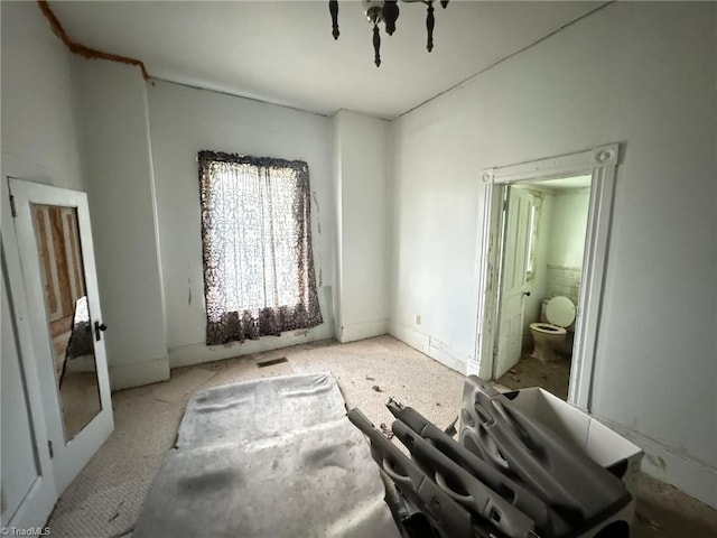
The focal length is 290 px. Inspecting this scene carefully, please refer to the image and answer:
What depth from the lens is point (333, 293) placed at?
3.63 meters

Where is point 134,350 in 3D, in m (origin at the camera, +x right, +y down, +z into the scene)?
(-1.96, 0.71, 2.51)

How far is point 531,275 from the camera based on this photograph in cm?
368

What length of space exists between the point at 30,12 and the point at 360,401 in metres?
3.24

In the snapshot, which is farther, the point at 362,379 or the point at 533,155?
the point at 362,379

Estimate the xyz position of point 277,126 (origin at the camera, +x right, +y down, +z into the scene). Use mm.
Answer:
(-890, -1565, 3125)

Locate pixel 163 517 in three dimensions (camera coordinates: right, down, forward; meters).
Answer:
(-0.95, 1.21, 1.39)

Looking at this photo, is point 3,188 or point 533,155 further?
point 533,155

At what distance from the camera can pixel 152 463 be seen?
1.75m

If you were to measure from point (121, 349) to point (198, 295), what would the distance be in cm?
75

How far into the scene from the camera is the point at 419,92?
277 centimetres

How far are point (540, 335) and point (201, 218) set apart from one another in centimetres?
388

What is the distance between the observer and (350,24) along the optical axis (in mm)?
1848

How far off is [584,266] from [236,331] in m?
3.15

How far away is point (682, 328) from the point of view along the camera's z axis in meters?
1.54

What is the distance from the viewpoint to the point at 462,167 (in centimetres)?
268

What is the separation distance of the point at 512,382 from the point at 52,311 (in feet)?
11.3

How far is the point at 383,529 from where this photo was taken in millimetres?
1328

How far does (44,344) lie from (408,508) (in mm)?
2029

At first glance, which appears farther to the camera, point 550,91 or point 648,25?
point 550,91

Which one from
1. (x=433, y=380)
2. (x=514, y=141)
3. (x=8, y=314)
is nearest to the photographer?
(x=8, y=314)

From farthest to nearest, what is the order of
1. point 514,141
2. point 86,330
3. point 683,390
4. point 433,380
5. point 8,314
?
point 433,380 → point 514,141 → point 86,330 → point 683,390 → point 8,314

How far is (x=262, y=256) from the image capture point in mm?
3121
